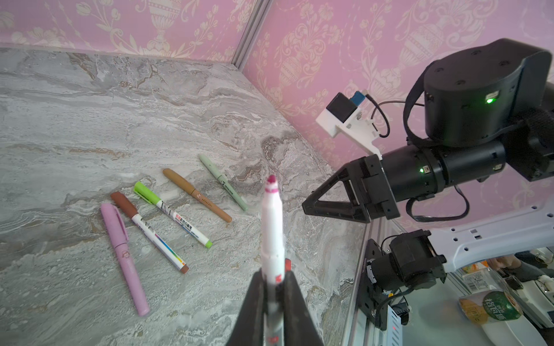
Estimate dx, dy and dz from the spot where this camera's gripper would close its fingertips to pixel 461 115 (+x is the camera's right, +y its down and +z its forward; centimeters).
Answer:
(15.4, -9.3, 6.5)

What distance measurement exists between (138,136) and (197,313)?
289 millimetres

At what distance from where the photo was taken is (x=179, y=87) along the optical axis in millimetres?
492

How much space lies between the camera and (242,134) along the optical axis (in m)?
0.52

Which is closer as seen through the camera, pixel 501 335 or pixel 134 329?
pixel 134 329

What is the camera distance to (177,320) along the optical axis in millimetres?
231

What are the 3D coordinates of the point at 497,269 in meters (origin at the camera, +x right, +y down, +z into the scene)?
(0.749, 0.314, 0.652)

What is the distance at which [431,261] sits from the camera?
35.0cm

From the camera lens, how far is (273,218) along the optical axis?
0.08 metres

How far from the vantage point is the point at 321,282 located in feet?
1.22

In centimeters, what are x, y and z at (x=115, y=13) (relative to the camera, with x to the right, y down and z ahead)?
(-34.0, -31.3, 41.4)

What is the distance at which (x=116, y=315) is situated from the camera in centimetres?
20.8

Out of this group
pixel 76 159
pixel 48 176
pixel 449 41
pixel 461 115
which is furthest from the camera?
pixel 449 41

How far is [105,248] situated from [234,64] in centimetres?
73.5

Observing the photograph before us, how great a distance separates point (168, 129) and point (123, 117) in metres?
0.07

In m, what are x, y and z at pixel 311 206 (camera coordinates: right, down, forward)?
(0.047, 0.044, 0.253)

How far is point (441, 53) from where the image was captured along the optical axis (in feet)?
1.67

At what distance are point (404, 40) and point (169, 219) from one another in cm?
70.2

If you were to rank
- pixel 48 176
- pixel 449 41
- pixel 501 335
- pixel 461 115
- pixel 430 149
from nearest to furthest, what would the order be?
pixel 461 115 → pixel 430 149 → pixel 48 176 → pixel 449 41 → pixel 501 335

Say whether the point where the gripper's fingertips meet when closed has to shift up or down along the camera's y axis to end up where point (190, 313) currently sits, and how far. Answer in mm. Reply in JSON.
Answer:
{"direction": "down", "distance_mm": 117}

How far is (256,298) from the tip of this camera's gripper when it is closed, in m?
0.02

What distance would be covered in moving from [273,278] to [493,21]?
28.63 inches

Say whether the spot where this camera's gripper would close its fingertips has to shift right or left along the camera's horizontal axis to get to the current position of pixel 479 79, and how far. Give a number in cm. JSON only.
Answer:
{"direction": "right", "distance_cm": 15.6}

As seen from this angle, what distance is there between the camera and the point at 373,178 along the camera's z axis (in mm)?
202

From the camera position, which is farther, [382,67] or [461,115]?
[382,67]
